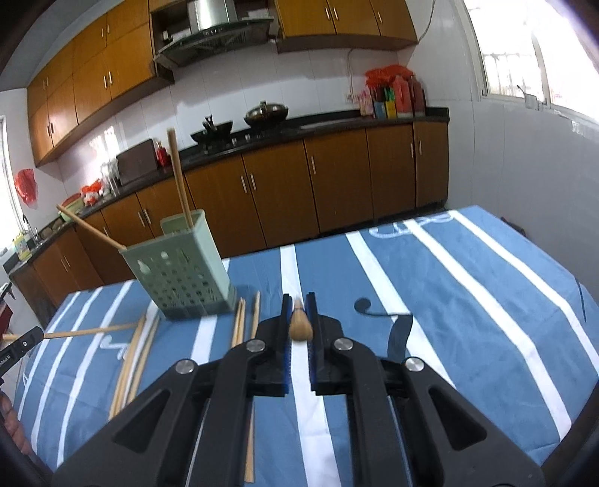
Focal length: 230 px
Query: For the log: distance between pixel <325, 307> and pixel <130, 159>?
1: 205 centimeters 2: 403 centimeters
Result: 1
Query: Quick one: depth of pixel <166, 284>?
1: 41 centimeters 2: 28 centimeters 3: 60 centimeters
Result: 2
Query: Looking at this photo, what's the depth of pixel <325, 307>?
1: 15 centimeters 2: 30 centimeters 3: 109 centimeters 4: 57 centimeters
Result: 2
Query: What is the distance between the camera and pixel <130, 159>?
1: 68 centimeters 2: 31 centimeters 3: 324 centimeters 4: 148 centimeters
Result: 4
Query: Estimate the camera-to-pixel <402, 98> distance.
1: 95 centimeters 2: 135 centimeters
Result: 2
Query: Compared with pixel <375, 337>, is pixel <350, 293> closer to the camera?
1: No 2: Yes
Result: 1
